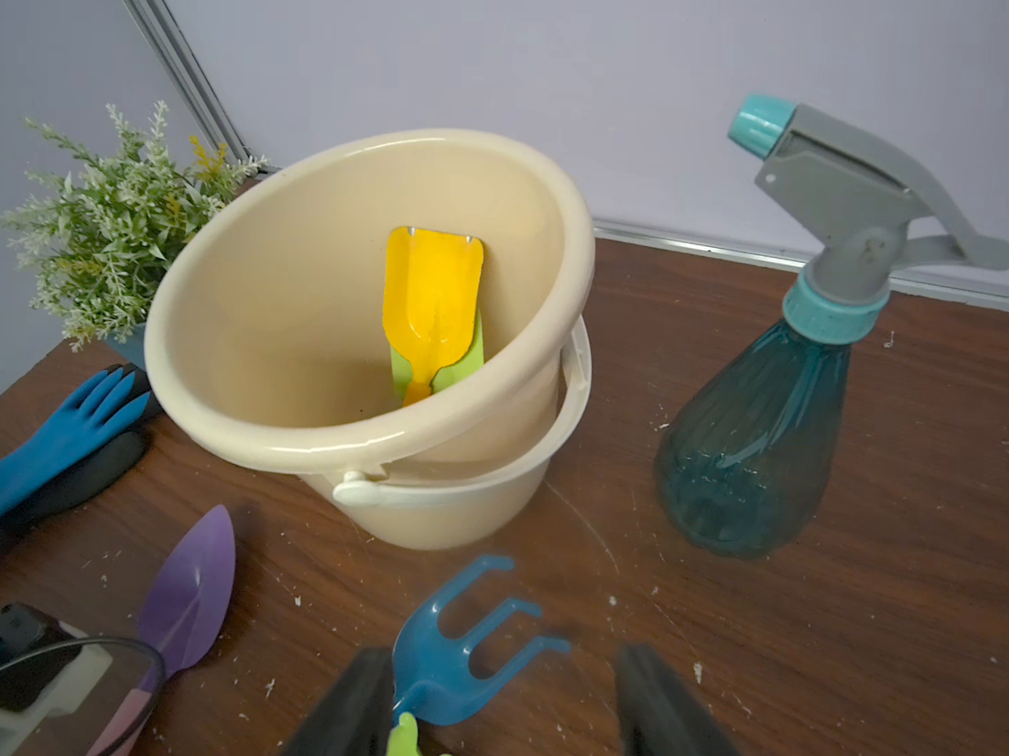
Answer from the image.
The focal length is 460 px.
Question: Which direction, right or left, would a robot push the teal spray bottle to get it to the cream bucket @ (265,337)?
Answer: Left

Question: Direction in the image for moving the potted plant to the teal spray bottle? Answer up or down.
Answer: Down

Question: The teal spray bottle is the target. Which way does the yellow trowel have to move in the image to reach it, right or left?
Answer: Right

